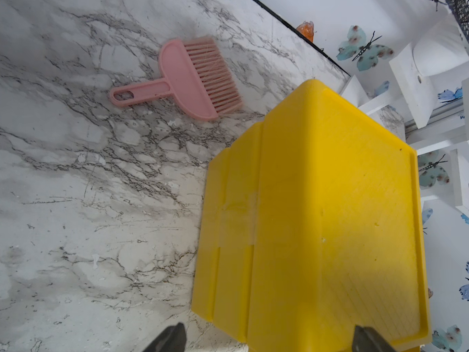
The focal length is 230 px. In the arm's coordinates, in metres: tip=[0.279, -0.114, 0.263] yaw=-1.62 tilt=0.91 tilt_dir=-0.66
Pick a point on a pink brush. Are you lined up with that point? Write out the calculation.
Pink brush: at (197, 79)
Spot straight below the gripper: (150, 288)
Error right in the image ~ 0.031 m
Error up in the image ~ 0.286 m
Image right, in the arm's axes = (cos(yaw), sin(yaw)) = (cos(-1.62), sin(-1.62)) = (-0.049, -0.999)
Image up, in the arm's axes = (-sin(yaw), cos(yaw)) = (0.999, -0.049)
Move = error right * image right + error up * image up = 0.031 * (-0.049, -0.999) + 0.286 * (0.999, -0.049) = (0.284, -0.045) m
Goal = tip + move = (0.279, -0.114) + (0.284, -0.045) = (0.563, -0.159) m
Length of the move = sqrt(0.284**2 + (-0.045)**2) = 0.288 m
Lined up (within 0.02 m)? 0.288 >= 0.02, so no
